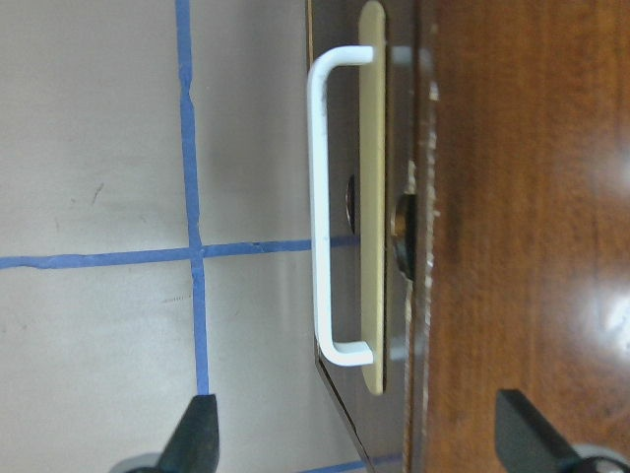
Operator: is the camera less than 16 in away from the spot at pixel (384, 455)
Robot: yes
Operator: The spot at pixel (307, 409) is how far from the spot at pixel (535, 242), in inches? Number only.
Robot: 12.2
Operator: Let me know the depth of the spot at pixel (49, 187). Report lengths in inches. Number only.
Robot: 13.4
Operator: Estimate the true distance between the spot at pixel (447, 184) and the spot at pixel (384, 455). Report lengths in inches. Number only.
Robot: 6.6
